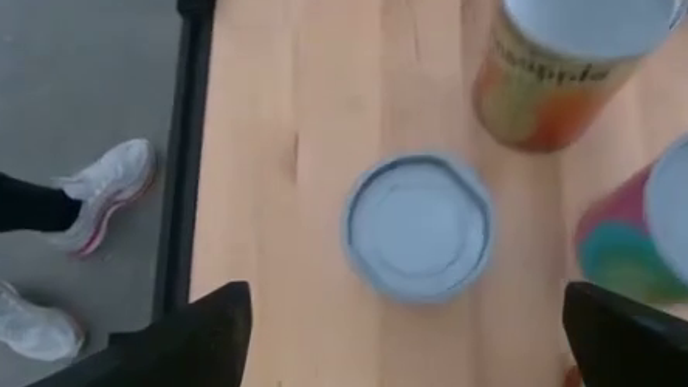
Where along the depth axis is the pale-blue-topped can at (417, 226), counting from the camera? Reply in plain English.
=> Roughly 20.7 cm.
Which object, the surface at (448, 79) or the surface at (454, 164), has more distance to the camera? Reply in plain English.
=> The surface at (448, 79) is more distant.
What's the distance to the surface at (501, 157) from the camera position? Reply in plain English.
=> About 26.4 cm.
Please verify whether the lens is less than 50 cm from the surface at (416, 89). (yes/no)
=> yes
How far is the surface at (460, 321) away from the pale-blue-topped can at (417, 226)? Reply in plain English.
=> 6.9 cm or so.
